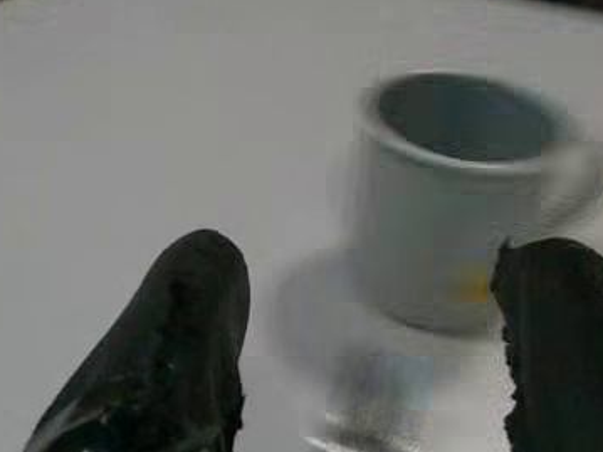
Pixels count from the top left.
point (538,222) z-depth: 25 centimeters
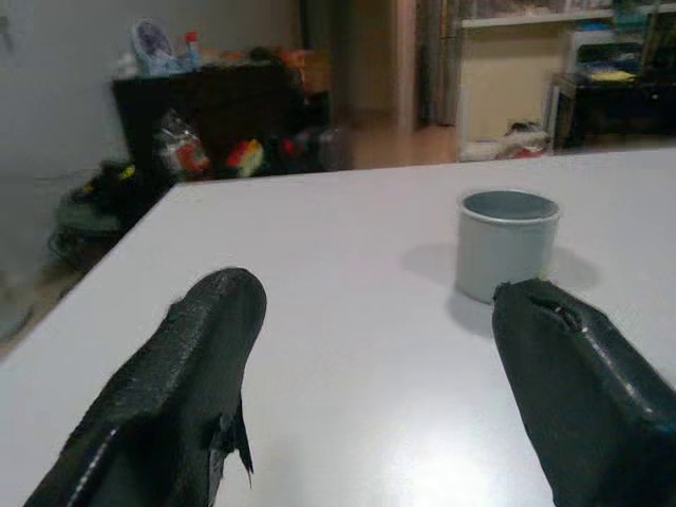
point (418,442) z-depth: 26 centimeters
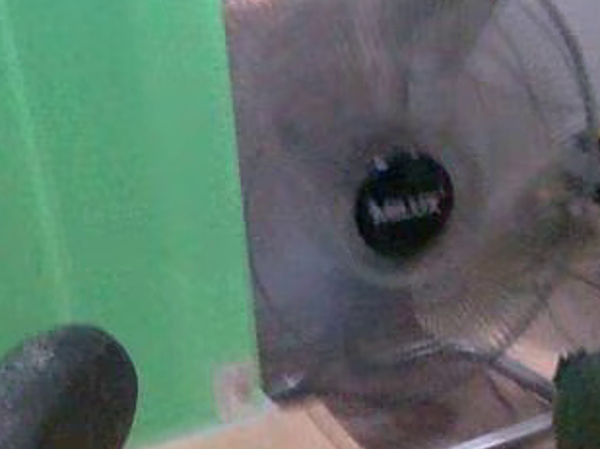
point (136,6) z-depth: 36 centimeters
